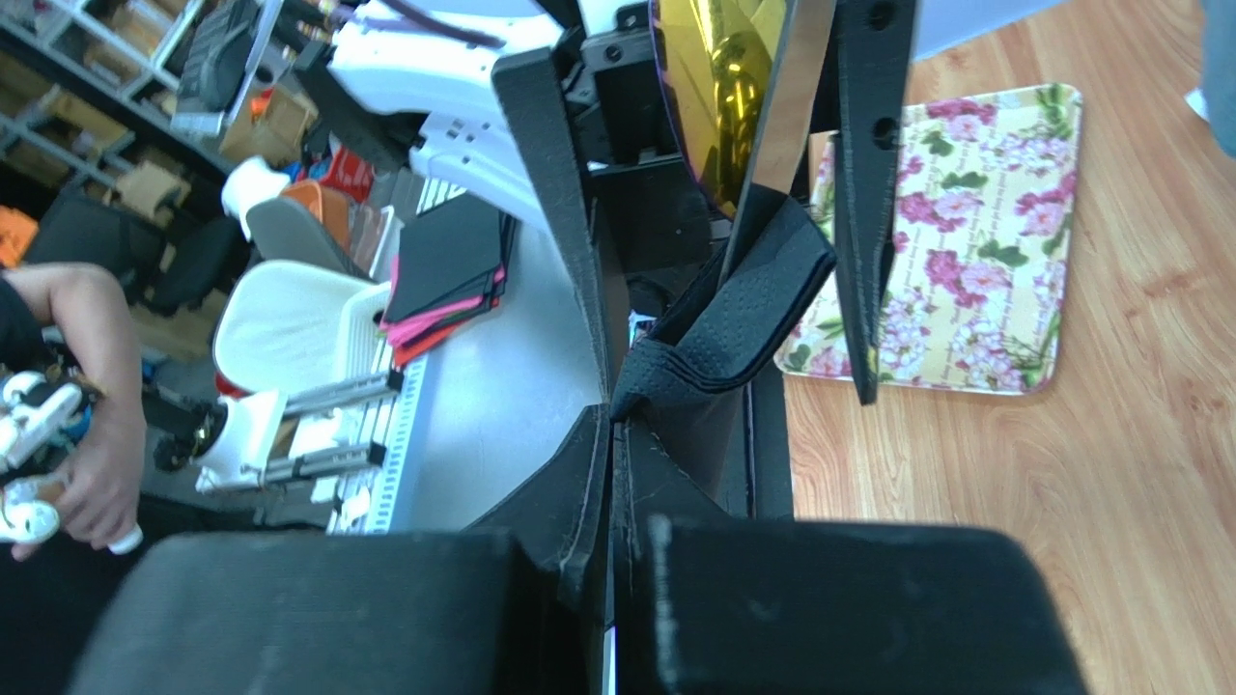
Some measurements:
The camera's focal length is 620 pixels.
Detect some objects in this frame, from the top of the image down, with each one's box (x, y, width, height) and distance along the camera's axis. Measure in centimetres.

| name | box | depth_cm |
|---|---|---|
| floral tray | [775, 84, 307, 311] | 54.4 |
| cardboard box | [220, 86, 98, 82] | 341.3 |
| cardboard box | [45, 90, 82, 67] | 398.4 |
| cardboard box | [6, 141, 64, 47] | 390.2 |
| cardboard box | [116, 161, 74, 67] | 344.2 |
| orange plastic container | [281, 180, 70, 72] | 256.4 |
| black office chair | [23, 191, 220, 126] | 308.4 |

